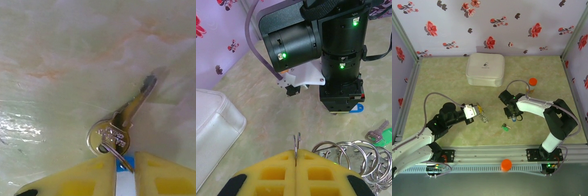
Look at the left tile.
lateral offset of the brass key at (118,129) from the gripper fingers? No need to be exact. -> 3 mm left
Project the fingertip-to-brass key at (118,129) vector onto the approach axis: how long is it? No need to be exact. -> approx. 10 mm
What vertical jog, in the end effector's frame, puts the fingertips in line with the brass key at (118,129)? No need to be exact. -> 9 mm up
